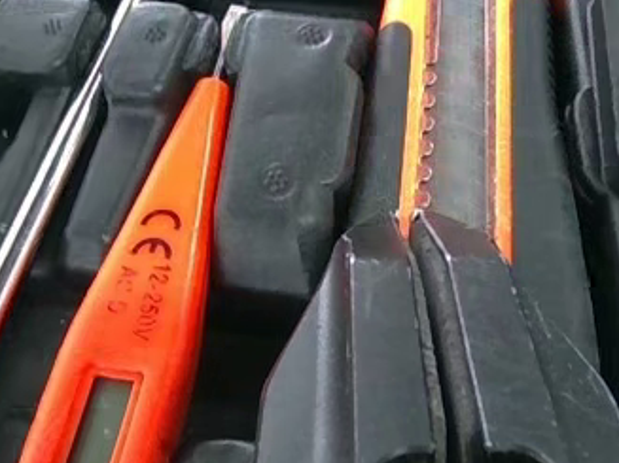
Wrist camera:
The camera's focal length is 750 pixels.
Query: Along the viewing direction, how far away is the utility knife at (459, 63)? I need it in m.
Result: 0.121 m from the camera.
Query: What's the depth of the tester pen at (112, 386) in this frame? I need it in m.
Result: Around 0.096 m.
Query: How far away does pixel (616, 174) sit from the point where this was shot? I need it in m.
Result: The camera is 0.102 m from pixel (616, 174).
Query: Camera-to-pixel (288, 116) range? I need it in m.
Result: Roughly 0.115 m from the viewpoint.
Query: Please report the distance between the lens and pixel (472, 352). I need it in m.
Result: Pixel (472, 352) sits about 0.065 m away.
